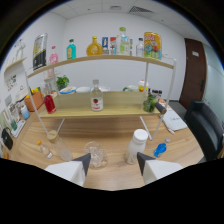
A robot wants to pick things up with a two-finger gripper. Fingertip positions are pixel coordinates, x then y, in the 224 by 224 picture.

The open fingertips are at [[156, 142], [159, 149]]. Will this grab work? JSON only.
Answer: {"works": false, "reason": "misses"}

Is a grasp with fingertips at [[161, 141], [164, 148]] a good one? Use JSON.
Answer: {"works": true}

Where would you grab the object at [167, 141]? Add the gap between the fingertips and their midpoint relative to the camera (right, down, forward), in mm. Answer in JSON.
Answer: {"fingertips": [[162, 139], [164, 149]], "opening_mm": 47, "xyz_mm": [190, 119, 267]}

